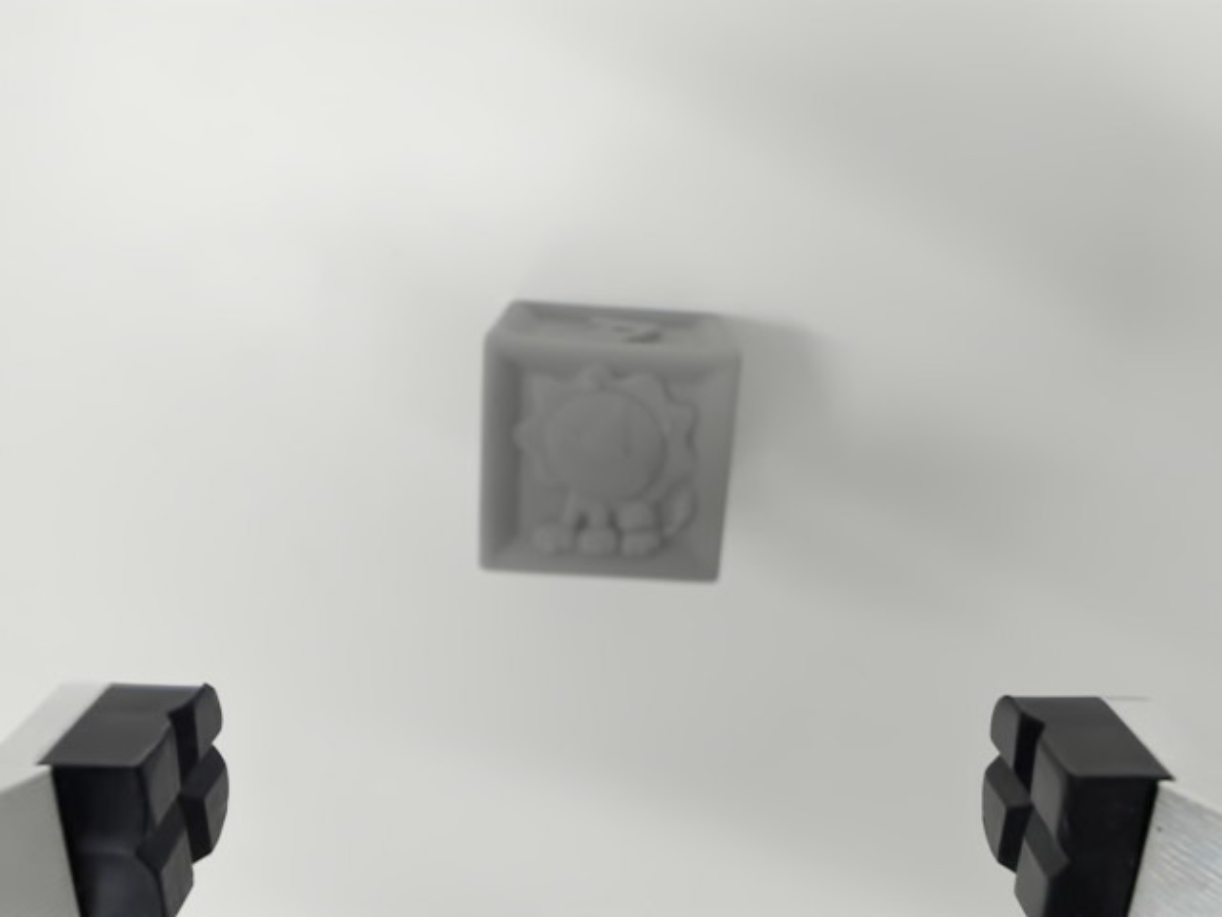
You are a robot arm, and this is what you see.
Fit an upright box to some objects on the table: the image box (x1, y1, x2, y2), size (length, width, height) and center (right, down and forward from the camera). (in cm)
1. gray toy block: [481, 302, 741, 581]; [5.3, 5.3, 5.2]; [0.0, -0.7, 23.2] cm

